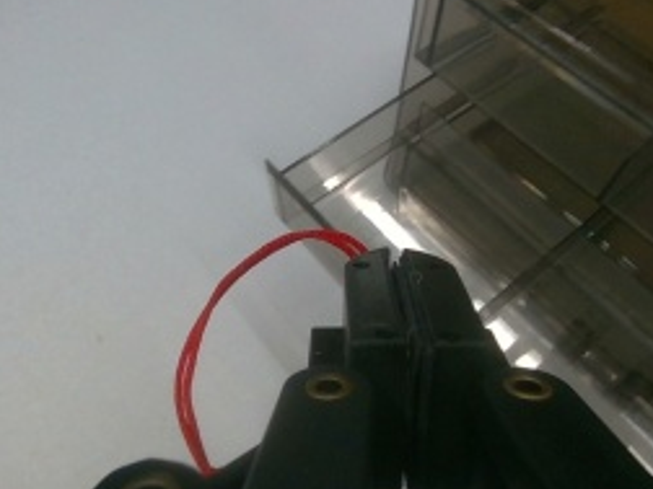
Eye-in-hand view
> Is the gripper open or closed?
The gripper is closed, or very nearly so.
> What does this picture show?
A black gripper with a red cord or wire looped beside it is in front of a clear, smoky plastic drawer unit on a pale surface.
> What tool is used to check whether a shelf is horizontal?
A spirit level
> Distance, point (68, 296) to the pulled-out drawer near (361, 203), in cm? Answer in JSON.
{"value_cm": 12.8}
> please estimate depth for the pulled-out drawer near (361, 203)
Report lengths in cm. Answer in JSON.
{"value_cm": 25.3}
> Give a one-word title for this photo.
Drawers
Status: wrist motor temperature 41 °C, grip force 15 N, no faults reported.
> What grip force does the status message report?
15 N
> For this image, determine the depth of point (68, 296). Report lengths in cm. Answer in JSON.
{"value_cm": 22.6}
